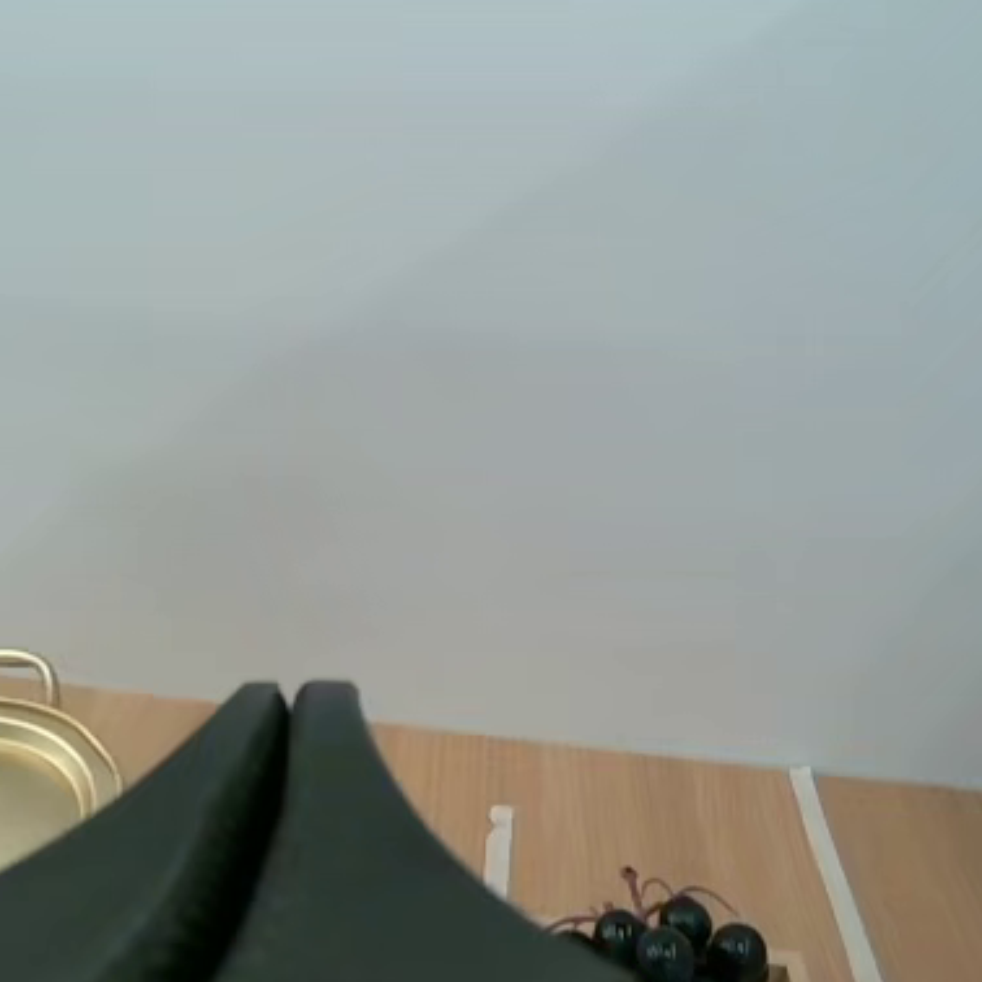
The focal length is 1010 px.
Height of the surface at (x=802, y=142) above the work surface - 33.3 centimetres.
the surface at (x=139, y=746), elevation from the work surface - 0.0 centimetres.
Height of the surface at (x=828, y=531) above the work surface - 14.7 centimetres.
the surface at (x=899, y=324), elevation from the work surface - 25.5 centimetres.
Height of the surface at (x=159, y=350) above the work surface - 21.5 centimetres.
